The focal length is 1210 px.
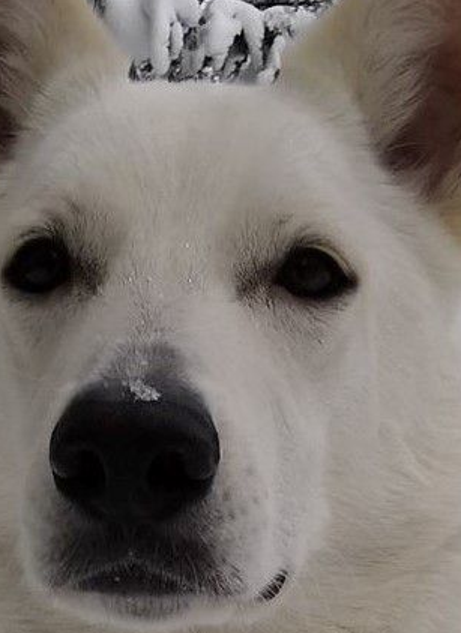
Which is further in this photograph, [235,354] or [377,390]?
[377,390]

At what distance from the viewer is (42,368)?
66.3 inches

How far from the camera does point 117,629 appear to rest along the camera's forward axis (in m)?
1.63

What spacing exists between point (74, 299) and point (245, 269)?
245mm

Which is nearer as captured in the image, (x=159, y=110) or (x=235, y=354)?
(x=235, y=354)

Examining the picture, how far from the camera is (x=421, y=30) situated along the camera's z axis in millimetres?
2015

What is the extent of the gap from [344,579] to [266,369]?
369 millimetres

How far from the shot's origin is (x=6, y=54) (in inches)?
83.1

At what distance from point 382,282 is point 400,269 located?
3.0 inches

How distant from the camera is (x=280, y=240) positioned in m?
1.73

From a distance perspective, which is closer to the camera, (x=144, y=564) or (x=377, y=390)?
(x=144, y=564)

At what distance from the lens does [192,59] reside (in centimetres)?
682

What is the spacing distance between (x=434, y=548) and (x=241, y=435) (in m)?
0.51

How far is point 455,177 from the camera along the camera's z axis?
2.06 m

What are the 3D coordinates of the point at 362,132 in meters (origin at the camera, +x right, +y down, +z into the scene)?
(0.22, -0.31, 2.06)

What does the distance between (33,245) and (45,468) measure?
42 centimetres

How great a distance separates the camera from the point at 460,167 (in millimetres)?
2057

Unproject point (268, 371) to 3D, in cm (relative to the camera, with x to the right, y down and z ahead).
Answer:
(5, 7, 162)

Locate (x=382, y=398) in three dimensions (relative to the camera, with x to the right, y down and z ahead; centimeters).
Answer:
(23, 12, 184)

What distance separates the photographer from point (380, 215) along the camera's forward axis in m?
1.98

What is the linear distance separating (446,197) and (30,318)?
75cm
